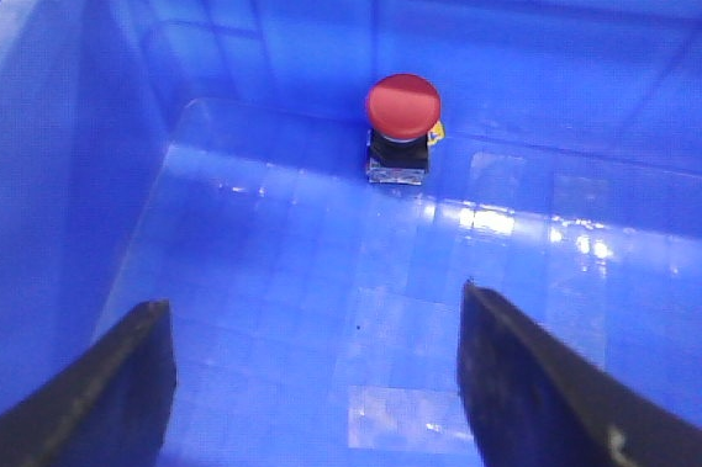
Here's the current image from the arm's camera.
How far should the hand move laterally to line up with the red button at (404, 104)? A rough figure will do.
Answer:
Right: 0.05 metres
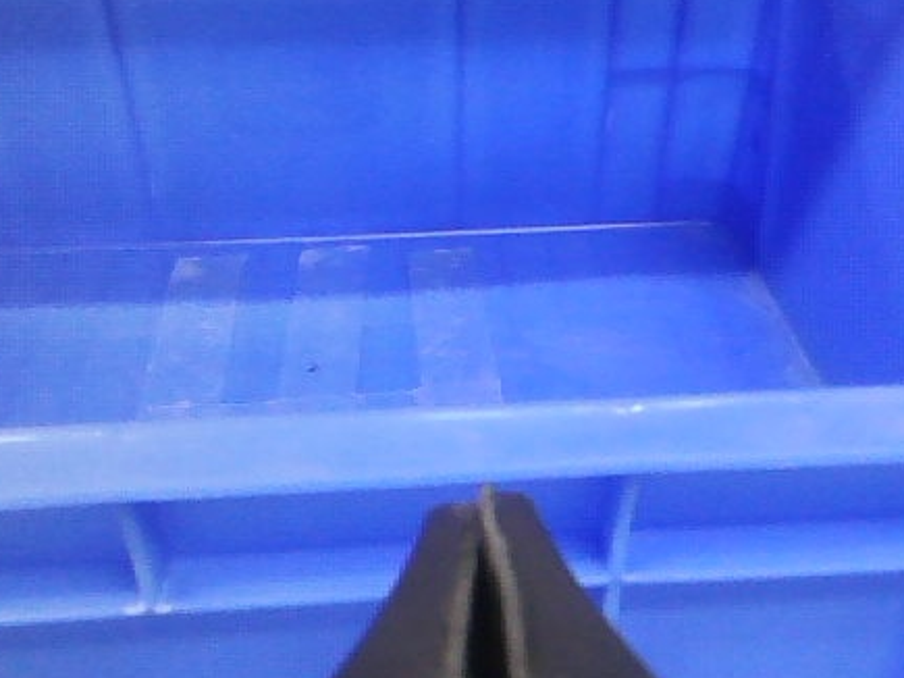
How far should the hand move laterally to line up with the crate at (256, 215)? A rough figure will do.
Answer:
Left: 0.09 metres
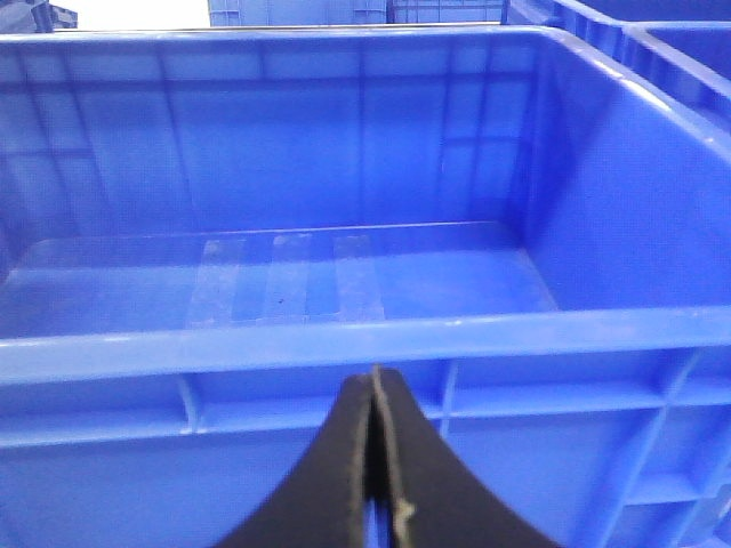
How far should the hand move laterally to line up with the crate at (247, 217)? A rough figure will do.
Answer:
Left: 0.10 metres
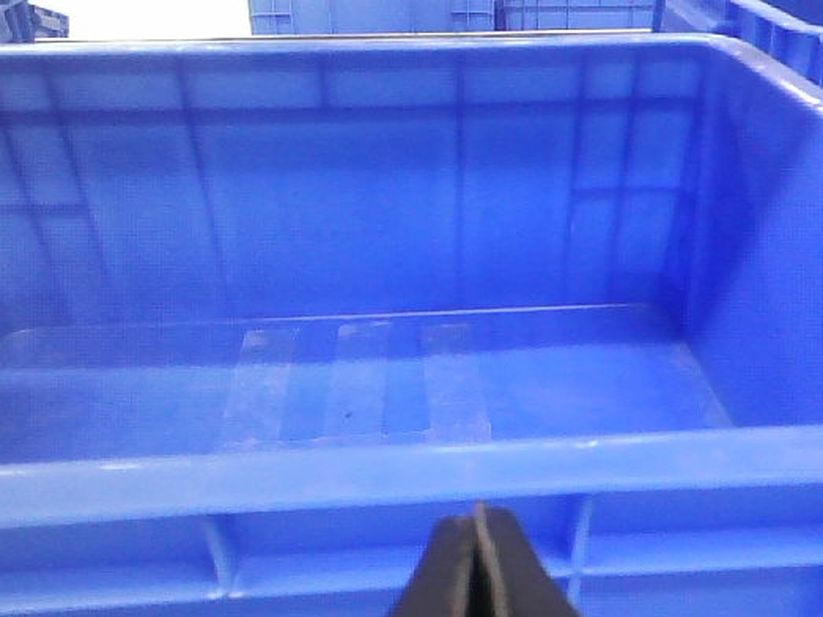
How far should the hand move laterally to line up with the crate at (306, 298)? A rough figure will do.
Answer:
Left: 0.09 metres
